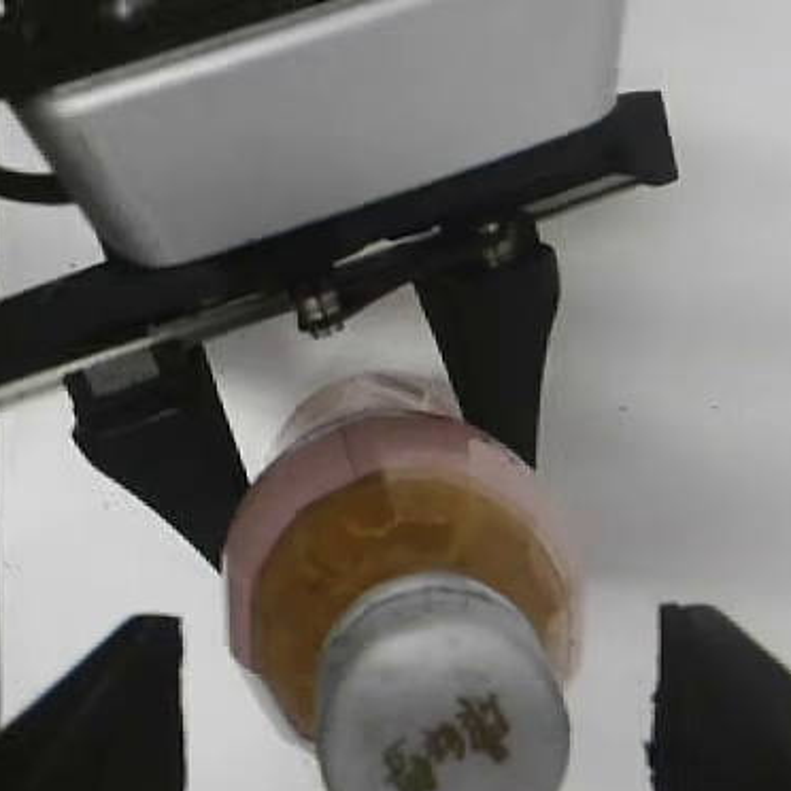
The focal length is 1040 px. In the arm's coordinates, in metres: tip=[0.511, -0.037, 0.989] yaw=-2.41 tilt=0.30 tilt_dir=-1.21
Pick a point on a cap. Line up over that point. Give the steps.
Cap: at (443, 745)
Where the gripper would land: (427, 690)
Error right in the image ≈ 0.000 m
Error up in the image ≈ -0.004 m
Image right, in the arm's axes = (cos(yaw), sin(yaw)) = (cos(-2.41), sin(-2.41)) = (-0.744, -0.668)
Image up, in the arm's axes = (-sin(yaw), cos(yaw)) = (0.668, -0.744)
Move = error right × image right + error up × image up = 0.000 × (-0.744, -0.668) + (-0.004) × (0.668, -0.744) = (-0.003, 0.003) m
Goal = tip + move = (0.511, -0.037) + (-0.003, 0.003) = (0.508, -0.034) m
Length of the move = √((-0.003)² + 0.003²) = 0.004 m
Lined up before moving (within 0.02 m)? 0.004 < 0.02, so yes
